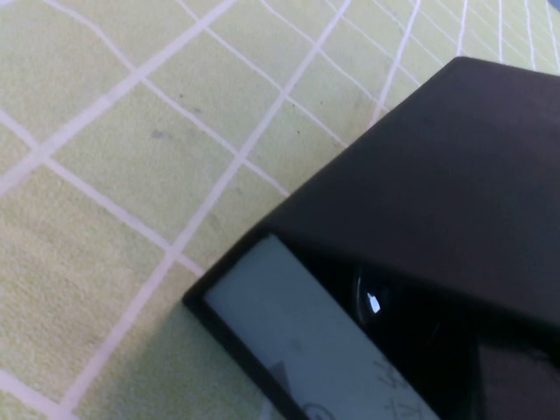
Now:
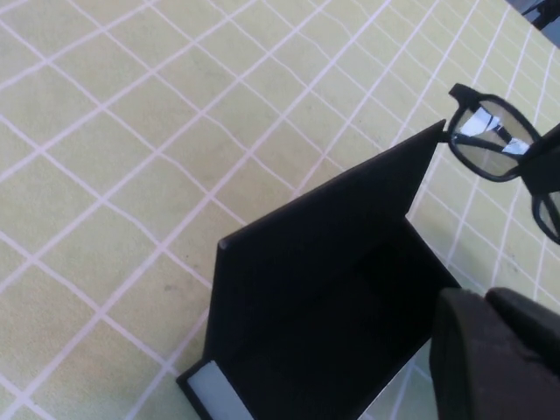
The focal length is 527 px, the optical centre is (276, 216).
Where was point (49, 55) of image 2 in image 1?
out of view
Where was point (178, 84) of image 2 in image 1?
out of view
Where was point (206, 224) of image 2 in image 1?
[204, 59]
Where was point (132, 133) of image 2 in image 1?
out of view
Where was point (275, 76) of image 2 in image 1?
out of view
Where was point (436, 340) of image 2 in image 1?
on the gripper
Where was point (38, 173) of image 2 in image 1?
out of view
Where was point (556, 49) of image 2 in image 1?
out of view
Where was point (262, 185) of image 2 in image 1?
[270, 29]
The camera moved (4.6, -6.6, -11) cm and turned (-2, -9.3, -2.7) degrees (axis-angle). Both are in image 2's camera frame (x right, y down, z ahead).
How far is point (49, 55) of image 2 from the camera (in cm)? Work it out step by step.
Match in image 1: out of view, so can't triangulate
Depth ≈ 30.6 cm
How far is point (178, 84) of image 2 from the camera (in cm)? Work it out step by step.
Match in image 1: out of view, so can't triangulate
Depth ≈ 34.0 cm
